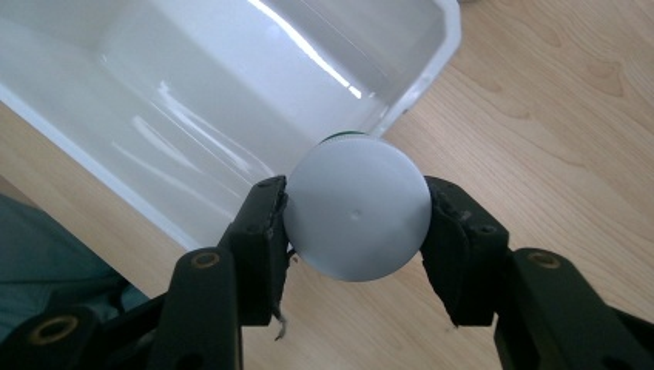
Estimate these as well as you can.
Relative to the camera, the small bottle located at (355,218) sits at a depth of 8.7 cm.
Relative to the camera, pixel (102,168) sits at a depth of 17.5 cm.
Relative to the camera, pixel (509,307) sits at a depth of 6.9 cm.
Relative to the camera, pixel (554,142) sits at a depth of 28.1 cm.
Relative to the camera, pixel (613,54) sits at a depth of 27.1 cm.
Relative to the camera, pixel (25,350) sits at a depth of 4.9 cm.
